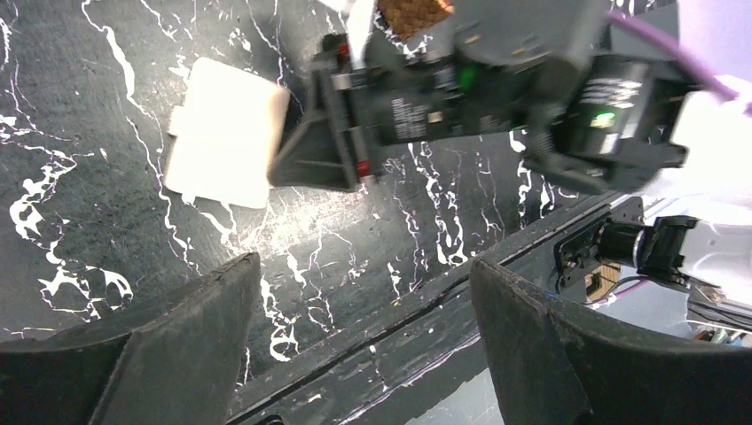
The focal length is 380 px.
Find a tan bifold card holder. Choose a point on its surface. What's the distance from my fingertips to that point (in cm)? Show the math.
Where the fingertips would meet: at (362, 261), depth: about 14.9 cm
Tan bifold card holder: at (228, 119), depth: about 30.9 cm
Forward = object depth - fingertip depth = 30.9 - 14.9 = 16.0 cm
Right of the fingertips: about -11.1 cm
Down from the fingertips: about -9.5 cm
Straight-line distance = sqrt(forward^2 + right^2 + down^2) = sqrt(16.0^2 + (-11.1)^2 + (-9.5)^2) = 21.7 cm
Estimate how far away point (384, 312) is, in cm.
42.0
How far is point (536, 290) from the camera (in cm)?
10.3
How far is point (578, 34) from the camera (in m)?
0.194
